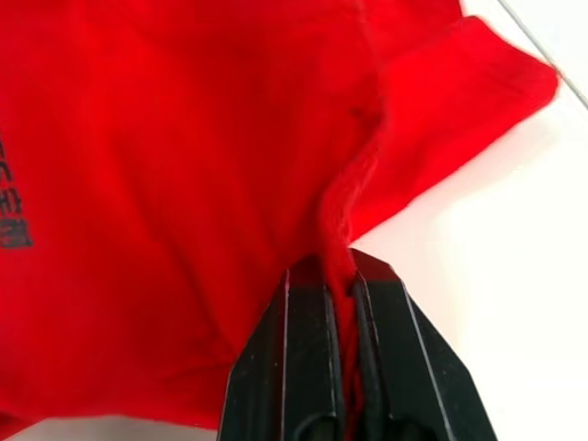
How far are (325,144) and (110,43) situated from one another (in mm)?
97

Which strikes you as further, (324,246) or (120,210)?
(120,210)

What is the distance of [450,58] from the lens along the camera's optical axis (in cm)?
18.2

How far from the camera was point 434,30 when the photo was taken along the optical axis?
19.6cm

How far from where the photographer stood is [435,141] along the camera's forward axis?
15.2 centimetres

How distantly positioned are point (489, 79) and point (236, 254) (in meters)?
0.134

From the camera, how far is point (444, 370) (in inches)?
2.39

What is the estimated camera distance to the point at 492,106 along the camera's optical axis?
0.552 ft

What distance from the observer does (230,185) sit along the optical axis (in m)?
0.115

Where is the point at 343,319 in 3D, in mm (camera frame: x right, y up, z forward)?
(7, -15, 68)

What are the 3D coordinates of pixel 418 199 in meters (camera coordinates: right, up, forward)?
(0.041, 0.007, 0.147)

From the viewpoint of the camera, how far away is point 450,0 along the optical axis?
20.8cm

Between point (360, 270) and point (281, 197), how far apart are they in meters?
0.035

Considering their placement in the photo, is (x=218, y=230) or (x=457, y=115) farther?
(x=457, y=115)

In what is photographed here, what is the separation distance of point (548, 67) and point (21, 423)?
215 mm

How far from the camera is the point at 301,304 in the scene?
0.221 feet

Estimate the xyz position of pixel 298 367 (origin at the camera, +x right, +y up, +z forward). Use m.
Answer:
(0.001, -0.019, 0.059)

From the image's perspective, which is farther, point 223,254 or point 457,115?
point 457,115

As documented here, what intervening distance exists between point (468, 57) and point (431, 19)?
3.0cm

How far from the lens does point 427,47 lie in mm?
181

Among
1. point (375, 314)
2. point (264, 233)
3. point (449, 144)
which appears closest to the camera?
point (375, 314)

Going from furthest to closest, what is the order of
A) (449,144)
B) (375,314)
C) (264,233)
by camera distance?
1. (449,144)
2. (264,233)
3. (375,314)
